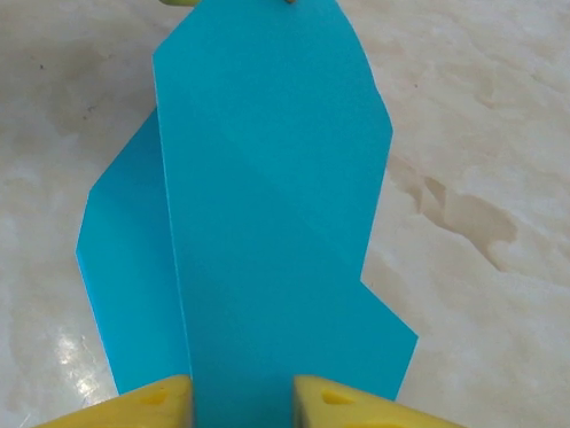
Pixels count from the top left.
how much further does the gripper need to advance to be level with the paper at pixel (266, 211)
About 1.1 in, forward only.
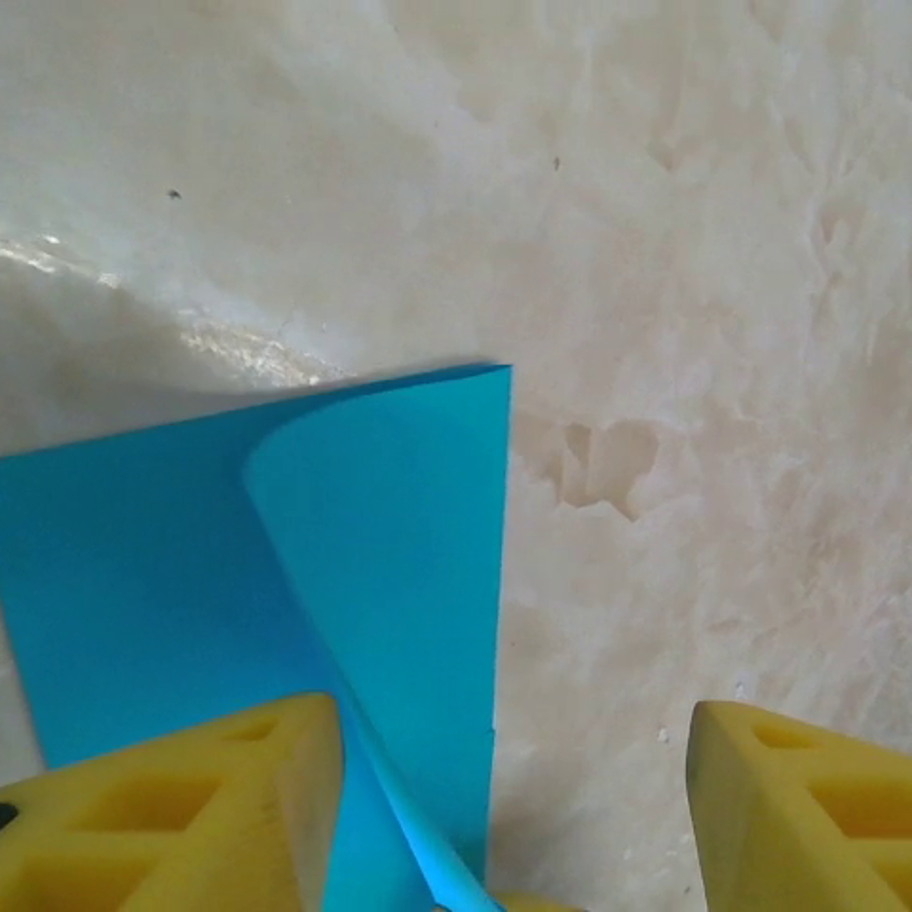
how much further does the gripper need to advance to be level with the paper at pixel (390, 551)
About 2.5 in, forward only.
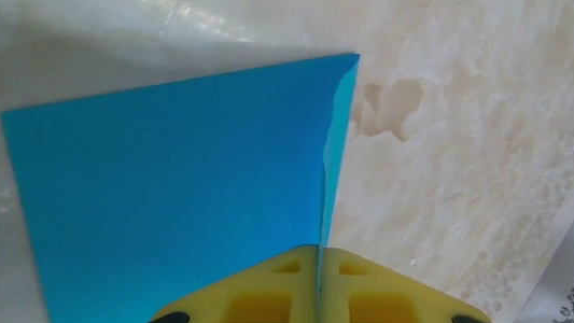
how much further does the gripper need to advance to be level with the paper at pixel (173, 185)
About 0.9 in, forward only.
